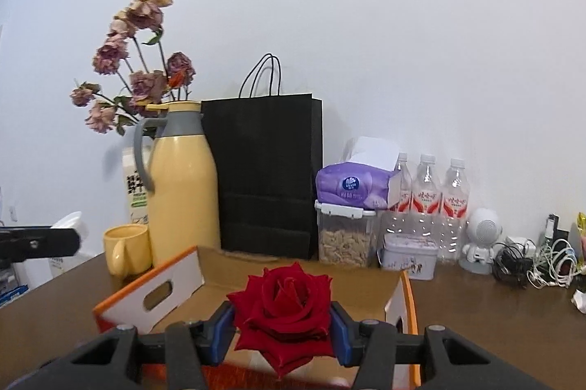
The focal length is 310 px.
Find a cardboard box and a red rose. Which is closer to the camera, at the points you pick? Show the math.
Cardboard box: pixel (188, 287), depth ≈ 45.7 cm
Red rose: pixel (283, 307), depth ≈ 12.3 cm
Compare the depths: 12.3 < 45.7
Closer to the camera: red rose
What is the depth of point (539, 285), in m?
0.462
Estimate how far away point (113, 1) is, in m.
0.675
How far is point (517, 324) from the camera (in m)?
0.359
